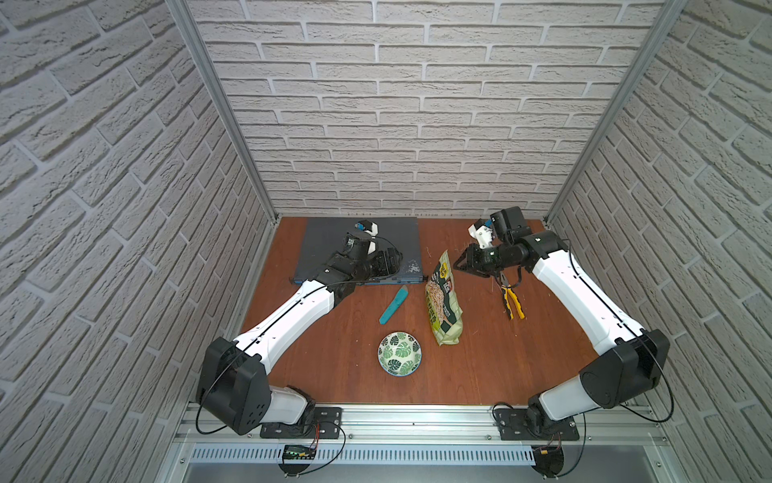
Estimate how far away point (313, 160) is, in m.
1.061
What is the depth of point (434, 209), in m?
1.247
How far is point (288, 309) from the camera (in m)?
0.506
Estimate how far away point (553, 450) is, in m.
0.717
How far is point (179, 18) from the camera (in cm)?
71.4
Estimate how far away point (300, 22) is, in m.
0.742
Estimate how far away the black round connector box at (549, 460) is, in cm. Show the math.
Real size: about 7.3 cm
Edge pixels: (534, 460), (564, 460)
Apparent size = 564 - 534 = 30 px
Focal length: about 290 px
Distance from the camera = focal length * real size / apparent size = 290 * 7.3 / 30 = 70.6 cm
